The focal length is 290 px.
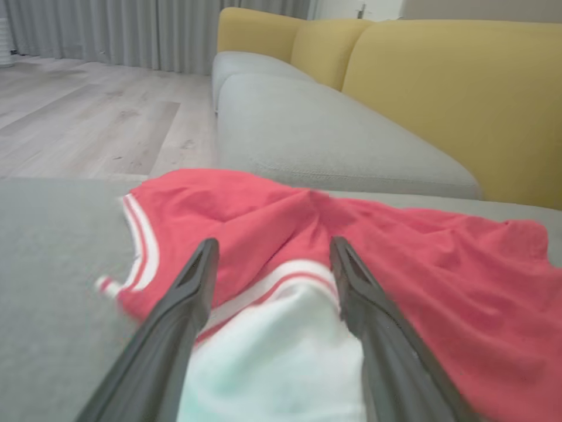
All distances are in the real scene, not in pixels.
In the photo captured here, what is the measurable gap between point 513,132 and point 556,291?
0.557 metres

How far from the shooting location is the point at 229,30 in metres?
2.357

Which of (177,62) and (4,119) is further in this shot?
(177,62)

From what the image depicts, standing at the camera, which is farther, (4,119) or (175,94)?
(175,94)

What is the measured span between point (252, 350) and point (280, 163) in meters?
0.427

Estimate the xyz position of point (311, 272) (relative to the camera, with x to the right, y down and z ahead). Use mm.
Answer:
(16, 32, 149)

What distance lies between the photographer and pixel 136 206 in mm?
247

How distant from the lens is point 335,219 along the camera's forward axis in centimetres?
18.8

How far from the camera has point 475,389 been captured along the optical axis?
148mm

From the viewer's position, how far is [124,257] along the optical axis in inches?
7.99

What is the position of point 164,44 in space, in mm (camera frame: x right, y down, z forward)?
(-1248, -1782, 3046)

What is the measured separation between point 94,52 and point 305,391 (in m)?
3.889

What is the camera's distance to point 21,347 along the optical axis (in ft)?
0.446

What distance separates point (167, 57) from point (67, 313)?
3604 mm

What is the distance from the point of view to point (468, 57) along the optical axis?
0.762m

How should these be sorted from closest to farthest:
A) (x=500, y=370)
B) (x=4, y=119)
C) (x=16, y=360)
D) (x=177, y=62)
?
(x=16, y=360) < (x=500, y=370) < (x=4, y=119) < (x=177, y=62)

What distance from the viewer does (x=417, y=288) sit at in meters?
0.166

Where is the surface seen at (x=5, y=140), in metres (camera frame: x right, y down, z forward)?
(-1.173, -0.303, 1.149)

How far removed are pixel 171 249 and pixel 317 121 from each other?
58.2 cm

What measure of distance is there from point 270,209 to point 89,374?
5.03 inches

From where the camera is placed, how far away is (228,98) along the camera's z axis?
103.6 centimetres

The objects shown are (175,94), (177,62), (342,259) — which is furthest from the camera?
(177,62)

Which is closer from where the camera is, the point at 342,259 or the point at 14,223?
the point at 342,259
